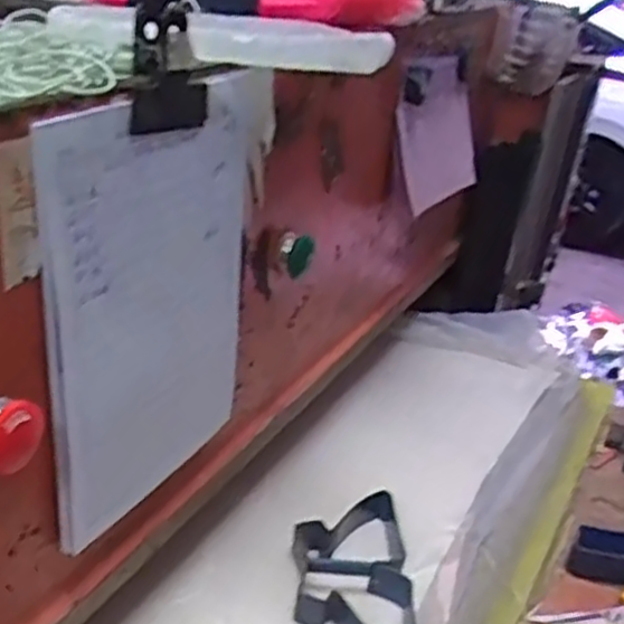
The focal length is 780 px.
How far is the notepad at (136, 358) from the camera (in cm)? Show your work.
Edge pixels: (54, 118), (83, 550)
Real size ≈ 27.6 cm
Apparent size = √((83 − 54)² + (550 − 118)²) = 433 px
Depth = focal length × real size ÷ apparent size = 780 × 27.6 ÷ 433 = 49.7 cm
